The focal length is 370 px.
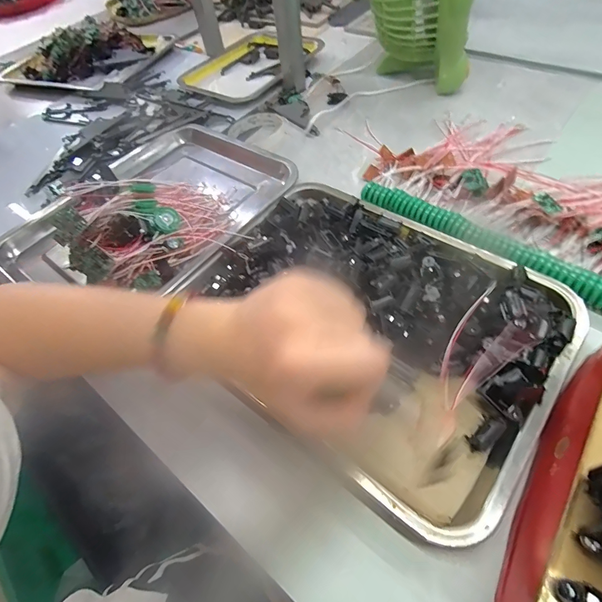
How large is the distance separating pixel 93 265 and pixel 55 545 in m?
0.804

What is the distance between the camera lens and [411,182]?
0.458 metres

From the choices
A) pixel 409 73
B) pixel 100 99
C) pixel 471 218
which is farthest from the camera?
pixel 100 99

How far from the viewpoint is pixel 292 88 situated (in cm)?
64.6

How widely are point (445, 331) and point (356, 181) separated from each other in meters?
0.273

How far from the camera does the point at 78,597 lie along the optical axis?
0.398 metres

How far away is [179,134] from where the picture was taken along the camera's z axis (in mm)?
581

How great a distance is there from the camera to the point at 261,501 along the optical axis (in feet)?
1.077

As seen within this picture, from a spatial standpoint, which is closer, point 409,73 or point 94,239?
point 94,239

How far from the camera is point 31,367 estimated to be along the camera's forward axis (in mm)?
282

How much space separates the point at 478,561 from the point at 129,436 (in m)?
0.654

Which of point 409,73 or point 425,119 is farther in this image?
point 409,73

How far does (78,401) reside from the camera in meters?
0.653

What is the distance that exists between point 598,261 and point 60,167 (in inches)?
27.99

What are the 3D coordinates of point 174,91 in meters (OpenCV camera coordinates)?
(-0.239, -0.395, 0.696)

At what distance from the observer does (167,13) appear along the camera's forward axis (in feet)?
3.173

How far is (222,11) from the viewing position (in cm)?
92.6

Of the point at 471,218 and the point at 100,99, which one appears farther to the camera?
the point at 100,99

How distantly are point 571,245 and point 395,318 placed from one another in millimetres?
227

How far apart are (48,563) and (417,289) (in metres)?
1.016

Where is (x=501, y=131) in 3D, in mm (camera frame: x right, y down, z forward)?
(287, -243, 528)

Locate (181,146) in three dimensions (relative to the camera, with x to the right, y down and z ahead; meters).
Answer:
(-0.188, -0.244, 0.583)

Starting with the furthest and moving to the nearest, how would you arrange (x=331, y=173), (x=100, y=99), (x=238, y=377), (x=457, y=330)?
(x=100, y=99) > (x=331, y=173) > (x=457, y=330) > (x=238, y=377)
